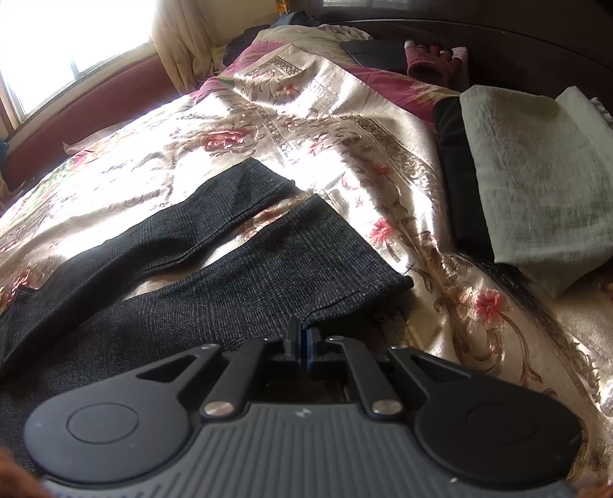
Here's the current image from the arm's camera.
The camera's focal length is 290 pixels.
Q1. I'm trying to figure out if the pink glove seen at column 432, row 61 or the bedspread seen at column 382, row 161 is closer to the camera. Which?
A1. the bedspread

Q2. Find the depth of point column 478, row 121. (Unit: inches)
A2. 8.5 inches

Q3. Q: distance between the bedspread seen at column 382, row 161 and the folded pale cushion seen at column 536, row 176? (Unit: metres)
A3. 0.160 metres

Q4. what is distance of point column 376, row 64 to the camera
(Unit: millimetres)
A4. 422 millimetres

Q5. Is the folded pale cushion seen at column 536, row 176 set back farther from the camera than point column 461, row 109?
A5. no

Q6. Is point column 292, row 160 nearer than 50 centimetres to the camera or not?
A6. yes

